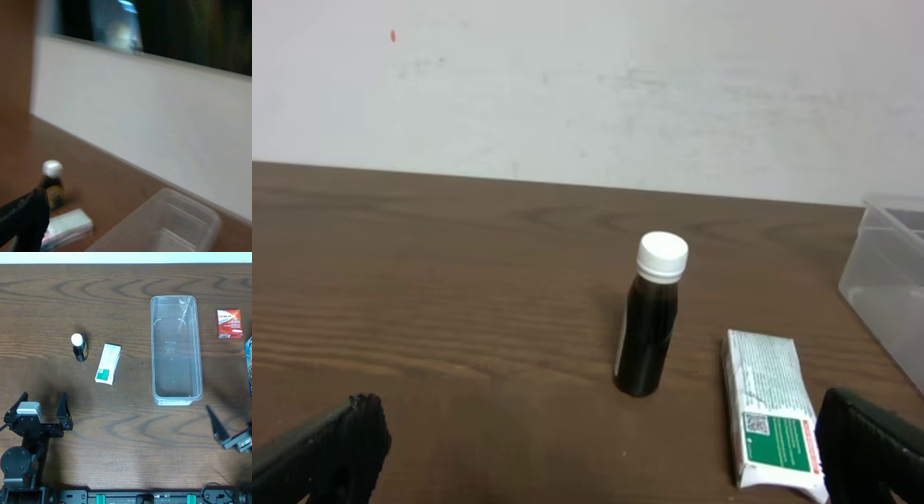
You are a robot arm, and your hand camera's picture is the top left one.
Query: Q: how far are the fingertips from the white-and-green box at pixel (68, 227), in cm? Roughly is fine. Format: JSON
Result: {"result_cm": 41}
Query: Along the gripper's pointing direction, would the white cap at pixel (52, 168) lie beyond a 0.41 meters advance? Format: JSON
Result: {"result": false}
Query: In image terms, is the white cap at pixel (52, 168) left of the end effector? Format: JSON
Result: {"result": true}
